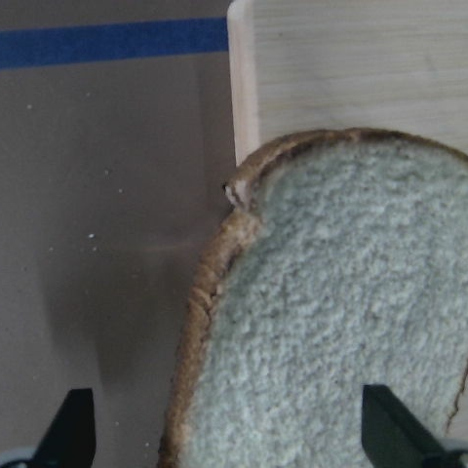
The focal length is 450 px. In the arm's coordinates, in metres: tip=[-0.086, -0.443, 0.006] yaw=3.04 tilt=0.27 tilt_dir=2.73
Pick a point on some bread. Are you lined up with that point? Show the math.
Bread: at (341, 278)
Going straight down, the gripper lands at: (225, 400)
Offset right in the picture ≈ 0.032 m
Offset up in the picture ≈ 0.047 m
Picture right, in the arm's axes = (cos(yaw), sin(yaw)) = (cos(3.04), sin(3.04)) = (-0.995, 0.101)
Picture up, in the arm's axes = (-sin(yaw), cos(yaw)) = (-0.101, -0.995)
Move = offset right · picture right + offset up · picture up = 0.032 · (-0.995, 0.101) + 0.047 · (-0.101, -0.995) = (-0.037, -0.044) m
New position = tip + move = (-0.086, -0.443) + (-0.037, -0.044) = (-0.123, -0.487) m
Length of the move = √((-0.037)² + (-0.044)²) = 0.057 m
Lined up (within 0.02 m)? 0.057 ≥ 0.02, so no
